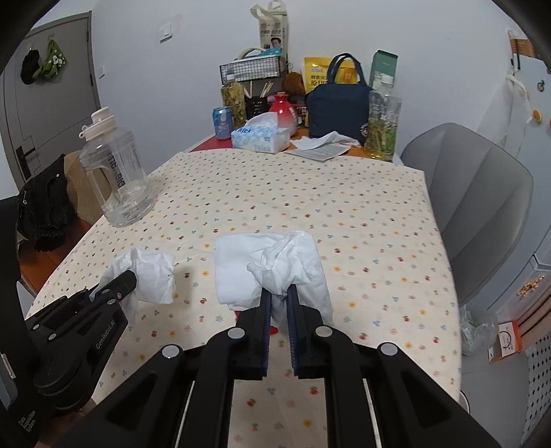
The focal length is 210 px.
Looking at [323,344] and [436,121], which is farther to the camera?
[436,121]

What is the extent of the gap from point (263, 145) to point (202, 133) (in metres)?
0.711

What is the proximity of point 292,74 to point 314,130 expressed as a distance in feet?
1.237

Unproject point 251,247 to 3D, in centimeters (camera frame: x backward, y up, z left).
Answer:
(-15.3, -1.6, 1.7)

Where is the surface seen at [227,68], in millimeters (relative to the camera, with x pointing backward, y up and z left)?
(-696, 644, 196)

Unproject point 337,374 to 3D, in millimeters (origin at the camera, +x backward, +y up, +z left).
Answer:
(-52, -46, -19)

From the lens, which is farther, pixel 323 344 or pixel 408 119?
pixel 408 119

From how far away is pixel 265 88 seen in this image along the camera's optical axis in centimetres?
71.5

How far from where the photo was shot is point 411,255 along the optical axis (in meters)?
0.254

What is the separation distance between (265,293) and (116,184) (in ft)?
1.173

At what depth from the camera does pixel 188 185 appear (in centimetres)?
43.6

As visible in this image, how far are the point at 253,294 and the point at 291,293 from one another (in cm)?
3.4

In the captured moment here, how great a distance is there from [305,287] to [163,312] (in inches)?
7.28

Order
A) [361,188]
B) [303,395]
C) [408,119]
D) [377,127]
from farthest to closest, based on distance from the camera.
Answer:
1. [408,119]
2. [377,127]
3. [361,188]
4. [303,395]

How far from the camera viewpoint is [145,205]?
365 mm

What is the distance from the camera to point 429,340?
16.0 cm

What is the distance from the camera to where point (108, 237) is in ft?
1.062

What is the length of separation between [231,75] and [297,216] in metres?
0.663

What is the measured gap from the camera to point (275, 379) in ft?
0.506

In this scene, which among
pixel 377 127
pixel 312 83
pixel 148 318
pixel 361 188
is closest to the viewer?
pixel 148 318

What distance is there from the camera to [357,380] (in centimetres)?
4.8

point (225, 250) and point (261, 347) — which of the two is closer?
point (261, 347)

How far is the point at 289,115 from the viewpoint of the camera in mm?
587
